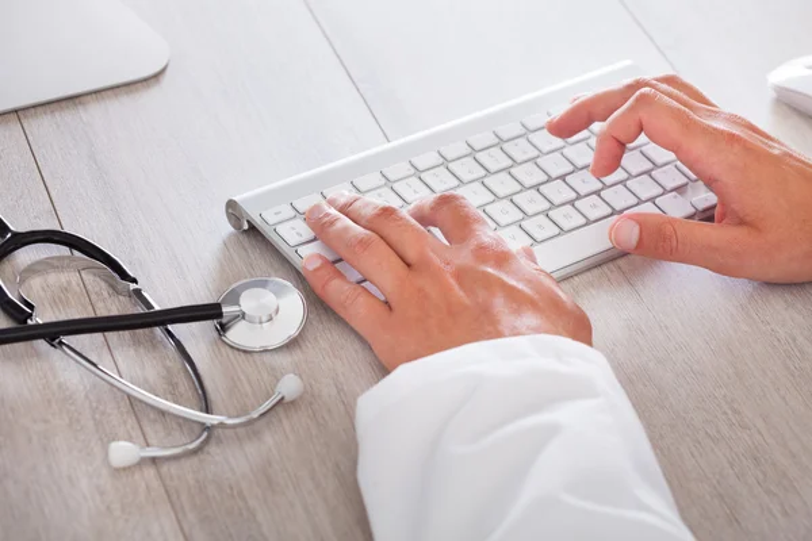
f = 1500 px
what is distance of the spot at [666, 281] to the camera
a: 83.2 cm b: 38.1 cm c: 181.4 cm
a
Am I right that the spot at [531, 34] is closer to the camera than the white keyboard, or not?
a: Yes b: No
b
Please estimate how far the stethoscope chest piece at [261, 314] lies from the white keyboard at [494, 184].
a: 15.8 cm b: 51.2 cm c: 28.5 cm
a
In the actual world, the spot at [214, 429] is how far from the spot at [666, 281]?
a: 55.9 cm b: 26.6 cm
b
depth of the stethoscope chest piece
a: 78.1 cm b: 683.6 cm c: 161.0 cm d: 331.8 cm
a
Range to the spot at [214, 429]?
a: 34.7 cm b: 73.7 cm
b
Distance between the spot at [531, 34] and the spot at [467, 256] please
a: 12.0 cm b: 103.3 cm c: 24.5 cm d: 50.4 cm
c
